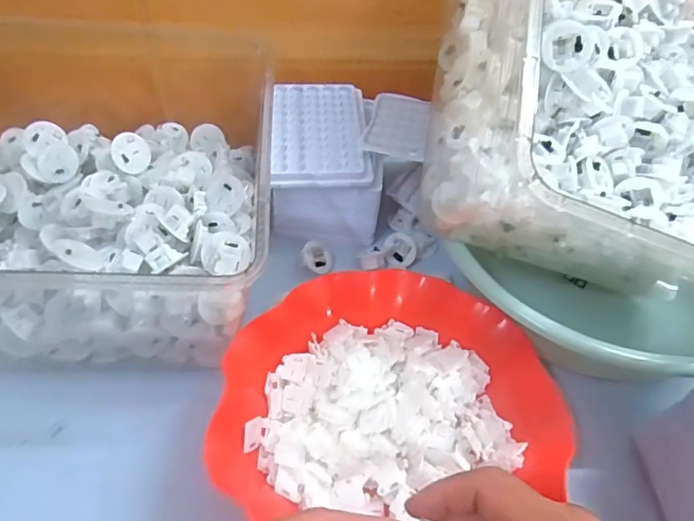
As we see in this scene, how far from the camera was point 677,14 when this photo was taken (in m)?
0.435

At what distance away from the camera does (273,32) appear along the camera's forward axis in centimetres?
50.7

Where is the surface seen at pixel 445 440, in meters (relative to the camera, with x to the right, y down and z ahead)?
(0.070, 0.127, 0.376)

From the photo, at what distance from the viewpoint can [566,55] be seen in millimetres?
383

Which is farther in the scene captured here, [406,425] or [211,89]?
[211,89]

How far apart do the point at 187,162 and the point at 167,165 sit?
0.054ft

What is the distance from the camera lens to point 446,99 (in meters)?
0.386

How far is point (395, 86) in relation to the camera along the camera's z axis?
0.552 m

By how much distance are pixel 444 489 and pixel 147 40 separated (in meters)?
0.477

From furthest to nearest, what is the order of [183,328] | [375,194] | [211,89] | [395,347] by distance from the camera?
[211,89] → [375,194] → [395,347] → [183,328]

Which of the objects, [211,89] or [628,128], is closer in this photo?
[628,128]

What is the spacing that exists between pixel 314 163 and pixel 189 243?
13.2 cm

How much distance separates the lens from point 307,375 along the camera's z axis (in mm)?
379

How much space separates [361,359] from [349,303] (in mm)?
48

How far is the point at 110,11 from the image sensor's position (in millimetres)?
503

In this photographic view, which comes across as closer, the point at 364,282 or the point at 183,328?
the point at 183,328

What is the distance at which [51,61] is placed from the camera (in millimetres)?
545

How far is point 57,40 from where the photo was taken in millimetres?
525

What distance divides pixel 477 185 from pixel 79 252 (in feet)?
0.867

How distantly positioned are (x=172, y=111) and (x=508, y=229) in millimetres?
384

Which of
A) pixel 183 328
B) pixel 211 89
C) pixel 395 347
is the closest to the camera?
pixel 183 328

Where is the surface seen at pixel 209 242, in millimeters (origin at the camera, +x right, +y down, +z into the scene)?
(-95, -13, 367)

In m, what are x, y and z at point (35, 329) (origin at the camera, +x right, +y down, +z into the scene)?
(-0.214, 0.048, 0.365)
